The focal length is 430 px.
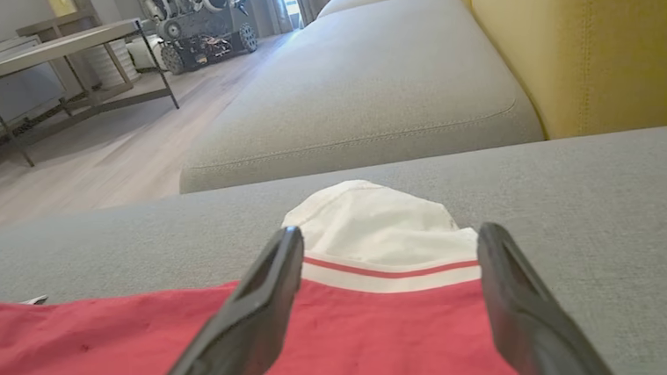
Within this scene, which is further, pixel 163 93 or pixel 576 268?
pixel 163 93

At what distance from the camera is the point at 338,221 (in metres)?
0.290

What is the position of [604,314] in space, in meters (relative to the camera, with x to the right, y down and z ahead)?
(0.139, 0.065, 0.205)

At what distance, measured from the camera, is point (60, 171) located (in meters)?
1.990

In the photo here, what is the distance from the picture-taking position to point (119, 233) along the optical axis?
453 mm

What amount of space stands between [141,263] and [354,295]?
8.30 inches

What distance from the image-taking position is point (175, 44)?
11.012ft

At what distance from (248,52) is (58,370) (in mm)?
3352

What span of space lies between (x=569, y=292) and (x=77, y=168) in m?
2.135

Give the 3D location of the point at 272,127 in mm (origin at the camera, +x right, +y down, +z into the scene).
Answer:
(-92, -92, 687)

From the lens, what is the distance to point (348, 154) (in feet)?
2.020

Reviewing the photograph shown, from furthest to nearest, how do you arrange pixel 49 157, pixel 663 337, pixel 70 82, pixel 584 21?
pixel 70 82 → pixel 49 157 → pixel 584 21 → pixel 663 337

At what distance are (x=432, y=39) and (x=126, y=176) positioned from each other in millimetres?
1339

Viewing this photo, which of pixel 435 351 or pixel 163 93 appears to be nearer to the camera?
pixel 435 351

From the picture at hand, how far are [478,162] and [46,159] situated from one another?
2.370 metres

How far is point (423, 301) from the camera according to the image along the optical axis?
236 mm

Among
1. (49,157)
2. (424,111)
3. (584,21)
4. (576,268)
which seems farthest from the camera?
(49,157)

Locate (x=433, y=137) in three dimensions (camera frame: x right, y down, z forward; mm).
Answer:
(138, -69, 587)

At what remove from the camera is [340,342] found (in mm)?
232

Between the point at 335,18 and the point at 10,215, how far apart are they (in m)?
1.386

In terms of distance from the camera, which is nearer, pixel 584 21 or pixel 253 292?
pixel 253 292

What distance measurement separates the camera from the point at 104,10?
3637 millimetres

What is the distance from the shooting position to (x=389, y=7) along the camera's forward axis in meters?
1.342
